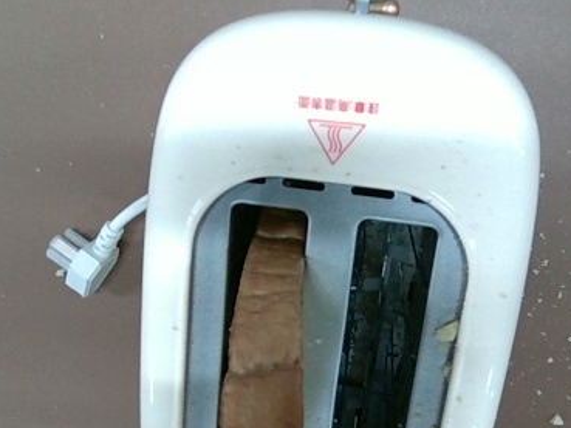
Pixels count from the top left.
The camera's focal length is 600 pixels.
Question: Estimate how far from the lens the spot at (474, 197) is.
Answer: 18.1 cm.

Question: How far is the spot at (143, 183) from me, looking through this camera?
Answer: 36.5 cm.

Question: Find the distance between the spot at (560, 187) and the camera.
Answer: 33.2 cm.

Question: How far back from the lens is the spot at (78, 269)?
Answer: 35.6 cm.

Question: How far does the camera sit from the spot at (308, 2)?
Answer: 33.1 cm.

